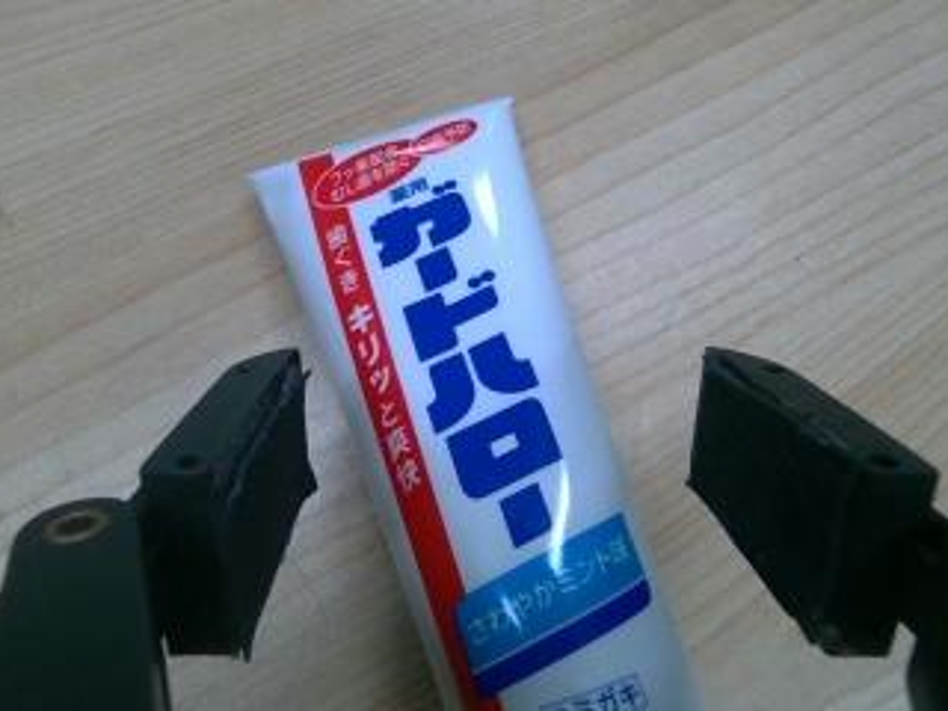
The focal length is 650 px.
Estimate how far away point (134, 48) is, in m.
0.162
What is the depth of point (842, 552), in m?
0.069
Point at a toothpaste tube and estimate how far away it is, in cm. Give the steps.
Pixel: (472, 431)
Opposite edges: (369, 475), (598, 401)
Span in the image = √((598 - 369)² + (475 - 401)²) = 241 px
Physical span ≈ 4.2 cm
Distance from the camera = focal length · physical span / span in the image = 650 · 4.2 / 241 = 11.3 cm
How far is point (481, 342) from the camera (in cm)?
11.4
